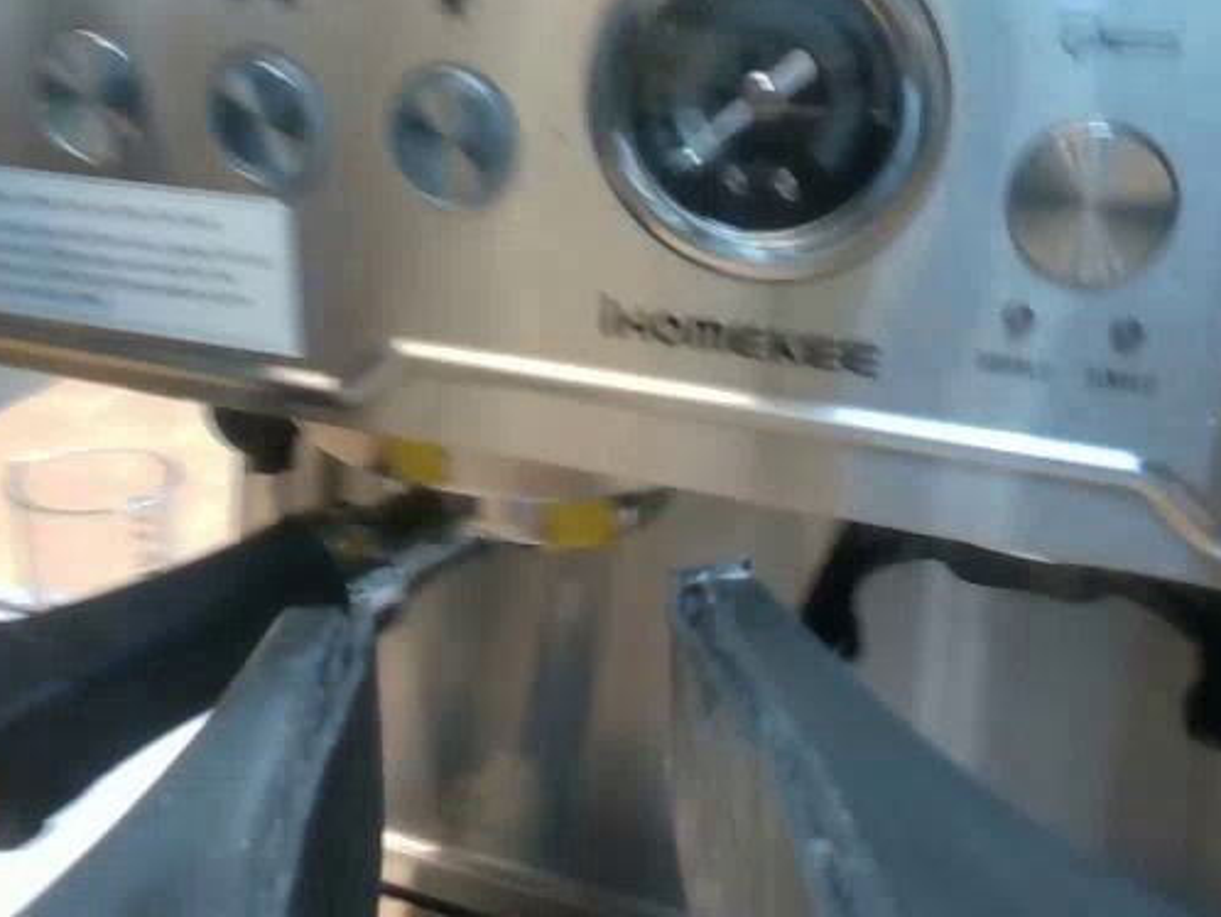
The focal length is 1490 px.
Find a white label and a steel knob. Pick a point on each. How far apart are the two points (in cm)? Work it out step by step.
White label: pixel (101, 251), depth ≈ 24.3 cm
Steel knob: pixel (1089, 202), depth ≈ 18.1 cm
Offset across the image ≈ 13.5 cm
Depth offset = 24.3 - 18.1 = 6.2 cm
Straight-line distance = √(offset across the image² + depth offset²) = √(13.5² + 6.2²) = 14.9 cm
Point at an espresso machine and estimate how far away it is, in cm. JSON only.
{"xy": [506, 109], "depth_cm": 20.9}
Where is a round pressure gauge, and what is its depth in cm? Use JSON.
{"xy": [768, 91], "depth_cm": 19.2}
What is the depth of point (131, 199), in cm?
23.8
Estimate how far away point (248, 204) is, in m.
0.230
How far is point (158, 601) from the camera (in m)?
0.272
